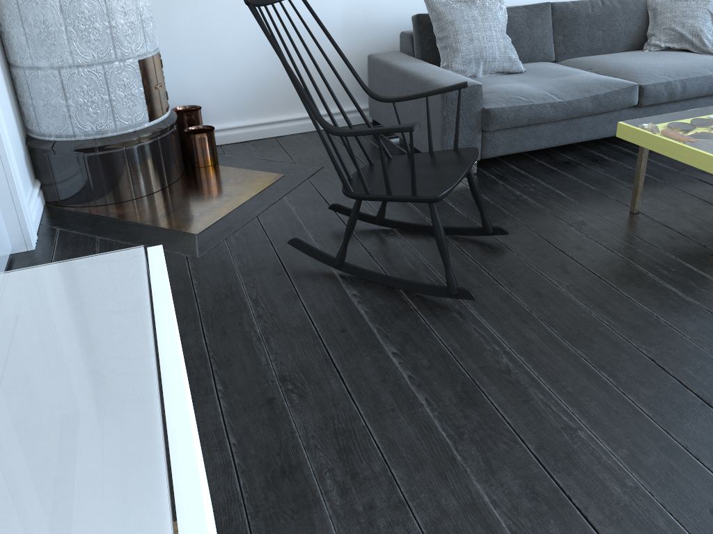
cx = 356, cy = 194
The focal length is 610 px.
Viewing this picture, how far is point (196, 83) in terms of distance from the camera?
12.0 ft

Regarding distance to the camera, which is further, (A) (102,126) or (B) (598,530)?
(A) (102,126)

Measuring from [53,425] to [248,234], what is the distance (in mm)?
7692

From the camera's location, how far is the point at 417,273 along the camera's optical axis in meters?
2.30

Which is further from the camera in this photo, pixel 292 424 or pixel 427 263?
pixel 427 263

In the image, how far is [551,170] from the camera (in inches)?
126

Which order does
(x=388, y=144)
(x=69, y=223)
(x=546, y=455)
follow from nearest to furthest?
(x=546, y=455) → (x=69, y=223) → (x=388, y=144)

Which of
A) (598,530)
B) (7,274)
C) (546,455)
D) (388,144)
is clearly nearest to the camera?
(598,530)

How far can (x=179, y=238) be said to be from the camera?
265 centimetres

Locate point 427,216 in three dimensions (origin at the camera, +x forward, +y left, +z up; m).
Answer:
(2.75, -0.32, -0.10)

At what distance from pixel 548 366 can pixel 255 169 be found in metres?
2.05

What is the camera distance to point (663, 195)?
112 inches

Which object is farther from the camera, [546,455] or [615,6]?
[615,6]

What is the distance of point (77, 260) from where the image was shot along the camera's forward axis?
9540mm

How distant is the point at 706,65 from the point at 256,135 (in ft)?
8.85

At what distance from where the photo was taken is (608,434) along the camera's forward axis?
1540mm

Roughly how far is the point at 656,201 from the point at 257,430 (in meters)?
2.09

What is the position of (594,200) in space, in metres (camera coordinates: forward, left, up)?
(2.82, -1.10, -0.03)

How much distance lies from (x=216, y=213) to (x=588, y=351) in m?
1.74

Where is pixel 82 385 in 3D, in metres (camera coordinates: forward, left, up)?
(8.94, 4.00, -2.80)

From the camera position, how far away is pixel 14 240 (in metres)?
2.57

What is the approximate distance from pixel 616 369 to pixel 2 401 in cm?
914

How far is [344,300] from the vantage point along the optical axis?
2153 mm
